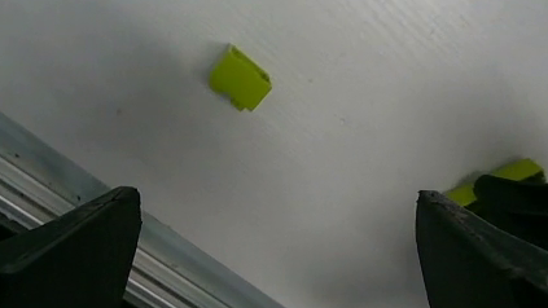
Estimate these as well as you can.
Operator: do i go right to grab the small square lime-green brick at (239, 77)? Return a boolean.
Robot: False
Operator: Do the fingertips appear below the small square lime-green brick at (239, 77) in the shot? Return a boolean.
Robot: True
